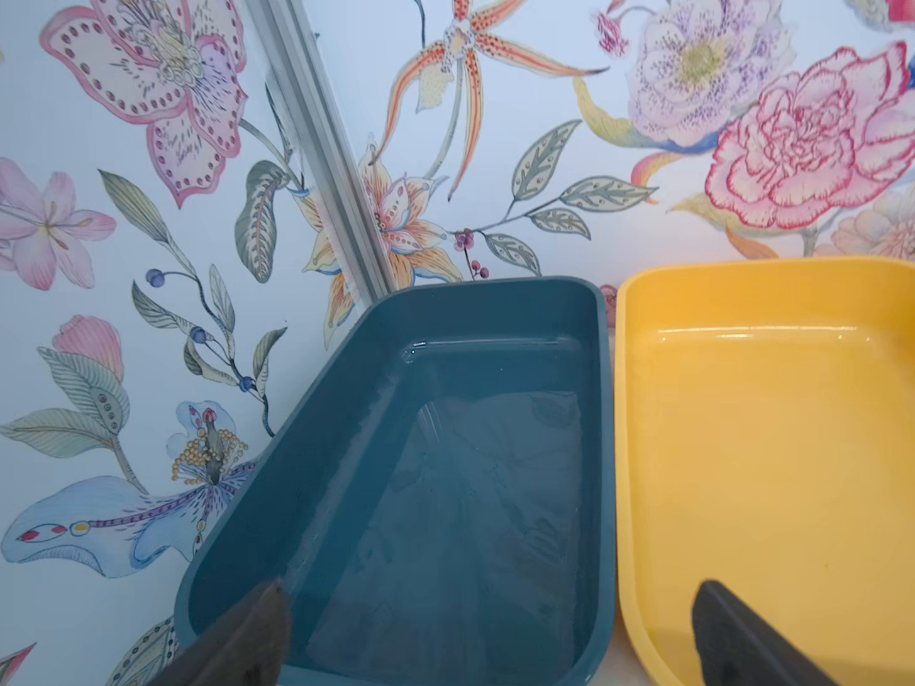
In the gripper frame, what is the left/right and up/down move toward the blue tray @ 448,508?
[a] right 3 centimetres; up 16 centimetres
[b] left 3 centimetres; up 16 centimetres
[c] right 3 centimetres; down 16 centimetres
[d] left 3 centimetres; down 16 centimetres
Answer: d
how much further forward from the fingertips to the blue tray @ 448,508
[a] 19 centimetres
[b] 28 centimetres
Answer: a
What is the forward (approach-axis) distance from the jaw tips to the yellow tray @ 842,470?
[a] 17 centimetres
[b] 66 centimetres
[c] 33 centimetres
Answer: a
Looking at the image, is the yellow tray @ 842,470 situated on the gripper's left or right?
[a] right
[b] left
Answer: a
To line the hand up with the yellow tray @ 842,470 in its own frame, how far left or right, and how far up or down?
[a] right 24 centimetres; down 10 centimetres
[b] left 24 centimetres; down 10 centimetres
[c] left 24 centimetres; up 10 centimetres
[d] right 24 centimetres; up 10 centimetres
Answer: a
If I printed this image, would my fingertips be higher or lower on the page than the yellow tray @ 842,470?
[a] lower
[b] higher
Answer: a
